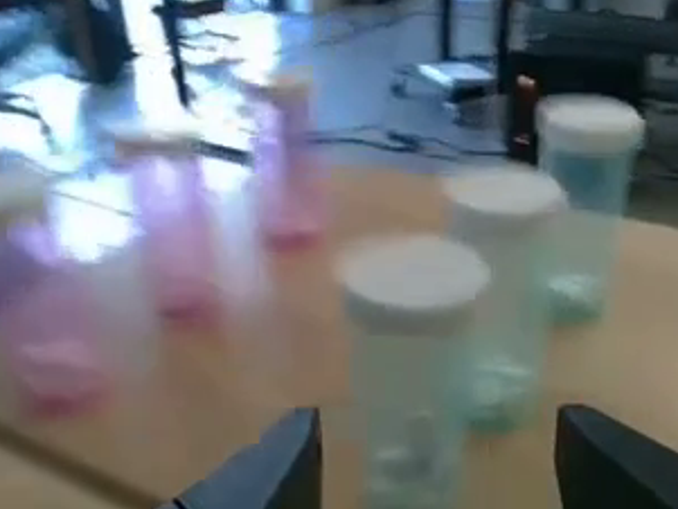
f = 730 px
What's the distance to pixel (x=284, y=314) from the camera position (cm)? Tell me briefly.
The estimated depth of pixel (x=284, y=314) from the camera is 22 centimeters.

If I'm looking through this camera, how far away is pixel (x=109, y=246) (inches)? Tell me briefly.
From where the picture was taken, pixel (x=109, y=246) is about 11 inches away.

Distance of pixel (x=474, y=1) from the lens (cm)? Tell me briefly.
Along the camera's viewing axis, pixel (x=474, y=1) is 407 centimeters out.

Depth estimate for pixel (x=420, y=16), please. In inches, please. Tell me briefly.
From the lens, pixel (x=420, y=16) is about 199 inches away.

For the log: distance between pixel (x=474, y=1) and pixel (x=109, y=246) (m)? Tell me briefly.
Measured point to point, pixel (x=474, y=1) and pixel (x=109, y=246) are 4.13 meters apart.

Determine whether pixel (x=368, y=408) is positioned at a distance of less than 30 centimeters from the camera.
yes

